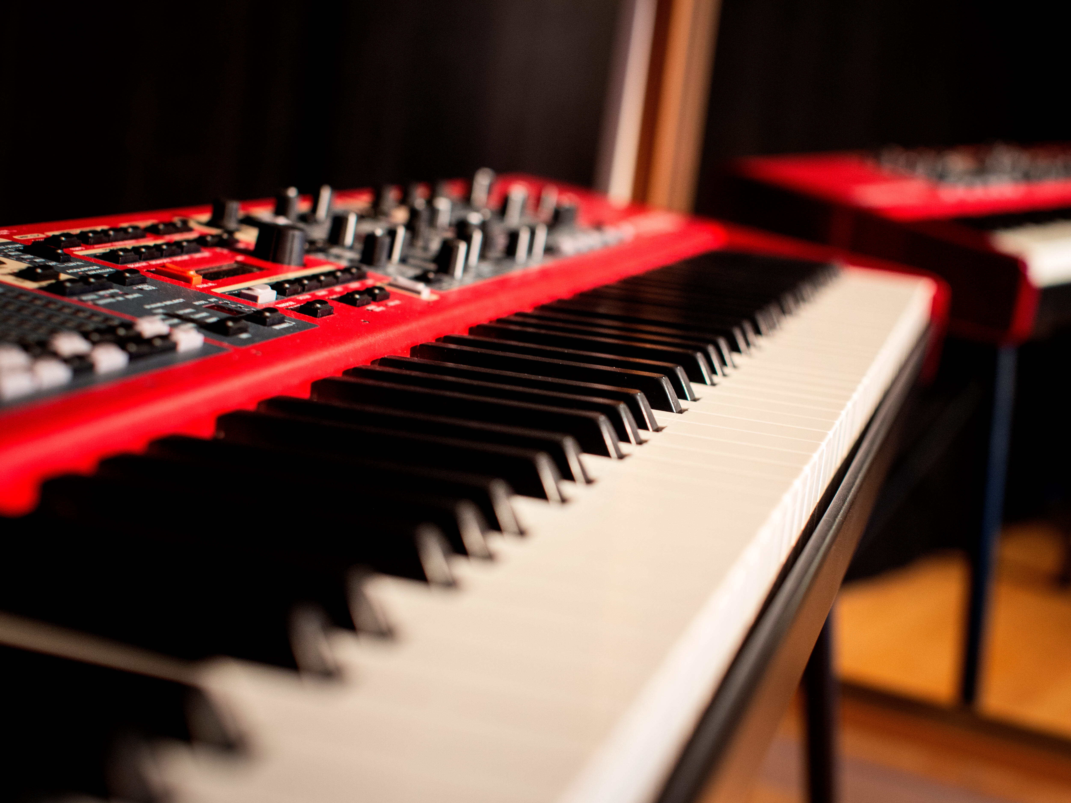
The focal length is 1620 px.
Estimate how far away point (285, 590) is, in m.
0.324
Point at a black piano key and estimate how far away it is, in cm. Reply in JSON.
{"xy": [334, 533], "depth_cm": 33.7}
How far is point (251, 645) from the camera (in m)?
0.320
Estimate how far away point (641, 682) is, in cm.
32.4
